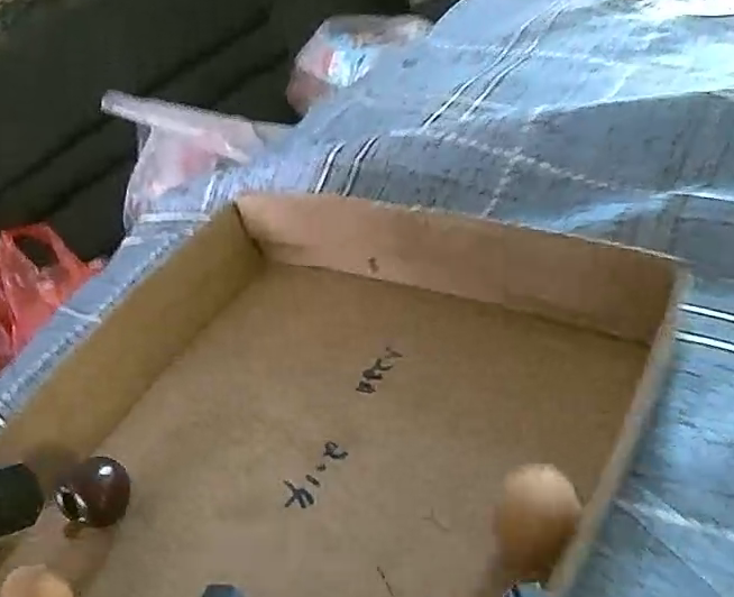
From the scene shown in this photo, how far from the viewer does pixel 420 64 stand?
0.437 meters

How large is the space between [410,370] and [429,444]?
0.112ft

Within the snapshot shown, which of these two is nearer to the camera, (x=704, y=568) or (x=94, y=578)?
(x=704, y=568)

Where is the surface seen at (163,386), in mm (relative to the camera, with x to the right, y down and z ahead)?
(-84, 35, 277)

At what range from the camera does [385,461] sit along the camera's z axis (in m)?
0.212

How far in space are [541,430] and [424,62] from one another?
305 millimetres

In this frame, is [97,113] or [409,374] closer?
[409,374]

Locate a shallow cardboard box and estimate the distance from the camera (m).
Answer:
(457, 265), 0.255 m

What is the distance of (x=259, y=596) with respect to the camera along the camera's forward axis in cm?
18.7

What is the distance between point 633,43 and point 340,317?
0.900 feet

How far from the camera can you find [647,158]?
0.286m

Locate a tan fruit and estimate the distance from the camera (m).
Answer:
(535, 512), 0.163 m

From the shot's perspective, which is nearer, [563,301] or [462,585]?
[462,585]

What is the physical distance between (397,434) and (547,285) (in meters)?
0.072

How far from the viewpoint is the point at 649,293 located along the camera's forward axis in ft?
0.671

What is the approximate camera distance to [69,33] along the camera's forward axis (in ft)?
3.194

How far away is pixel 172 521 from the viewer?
0.720 feet

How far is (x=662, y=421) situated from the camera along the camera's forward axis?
19.6 cm

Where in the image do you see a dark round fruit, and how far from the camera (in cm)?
(92, 492), 21.5 cm

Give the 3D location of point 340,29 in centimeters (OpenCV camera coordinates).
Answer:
(-3.6, -37.9, 91.8)
